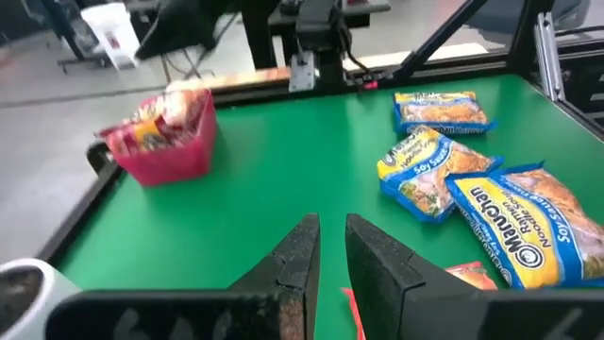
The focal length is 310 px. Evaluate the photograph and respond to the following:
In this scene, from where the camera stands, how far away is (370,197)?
0.389 meters

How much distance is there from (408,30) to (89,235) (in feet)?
11.350

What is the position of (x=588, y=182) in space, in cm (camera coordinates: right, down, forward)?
(33.7, 1.2, 35.9)

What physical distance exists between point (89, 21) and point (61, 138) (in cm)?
157.6

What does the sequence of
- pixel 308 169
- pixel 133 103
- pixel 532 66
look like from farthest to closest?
pixel 133 103 > pixel 532 66 > pixel 308 169

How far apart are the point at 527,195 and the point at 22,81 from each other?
16.998ft

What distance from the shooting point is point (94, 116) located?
276.4cm

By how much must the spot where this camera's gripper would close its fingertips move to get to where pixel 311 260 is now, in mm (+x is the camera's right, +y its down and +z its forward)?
(-8, 1, -38)

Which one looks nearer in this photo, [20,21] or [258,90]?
[258,90]

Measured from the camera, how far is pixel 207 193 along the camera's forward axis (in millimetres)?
438

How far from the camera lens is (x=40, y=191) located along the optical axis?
2.007 metres

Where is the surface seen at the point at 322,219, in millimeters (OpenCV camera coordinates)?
(21, 56, 372)

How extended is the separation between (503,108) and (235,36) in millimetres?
3785

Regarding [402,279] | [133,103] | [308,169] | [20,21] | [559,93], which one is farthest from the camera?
[20,21]

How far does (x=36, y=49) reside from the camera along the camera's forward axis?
4.655 meters

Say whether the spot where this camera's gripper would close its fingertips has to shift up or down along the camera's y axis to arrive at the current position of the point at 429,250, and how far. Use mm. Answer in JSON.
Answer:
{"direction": "down", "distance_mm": 62}

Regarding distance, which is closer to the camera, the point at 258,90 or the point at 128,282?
the point at 128,282

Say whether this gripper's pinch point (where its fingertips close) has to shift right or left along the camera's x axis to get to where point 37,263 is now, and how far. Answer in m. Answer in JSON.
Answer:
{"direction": "left", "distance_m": 0.262}

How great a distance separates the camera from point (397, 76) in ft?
1.943

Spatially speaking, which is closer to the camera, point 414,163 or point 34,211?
point 414,163

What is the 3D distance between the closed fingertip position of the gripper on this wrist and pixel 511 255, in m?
0.249

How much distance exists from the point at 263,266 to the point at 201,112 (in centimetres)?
46.8

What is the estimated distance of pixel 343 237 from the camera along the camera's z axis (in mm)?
348

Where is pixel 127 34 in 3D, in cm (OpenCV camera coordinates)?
(-200.6, -157.1, 343.3)

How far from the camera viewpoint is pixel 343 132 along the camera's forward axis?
19.93 inches

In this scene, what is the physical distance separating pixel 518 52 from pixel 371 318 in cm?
65.9

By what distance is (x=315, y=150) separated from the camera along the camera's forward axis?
0.480 m
